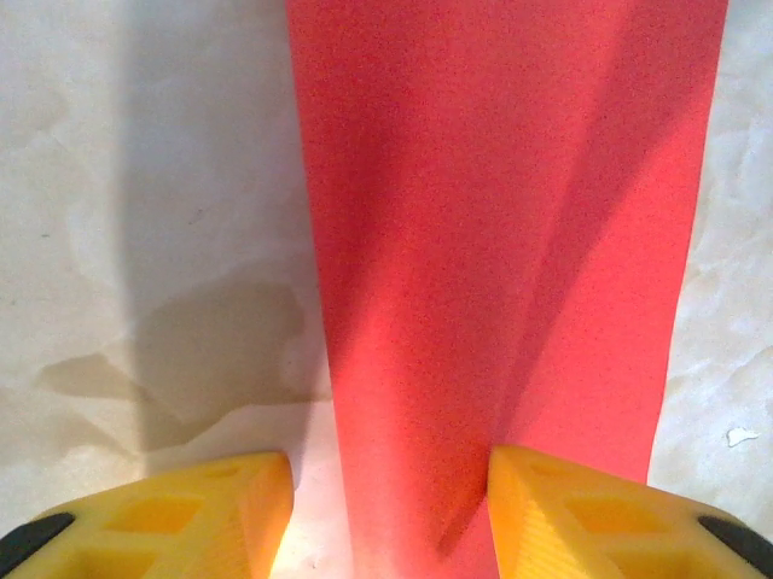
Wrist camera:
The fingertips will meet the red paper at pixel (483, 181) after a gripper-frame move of 18 mm right, 53 mm up and 16 mm forward.
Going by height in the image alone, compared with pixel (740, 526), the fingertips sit higher.
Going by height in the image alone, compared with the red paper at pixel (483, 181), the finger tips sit lower.
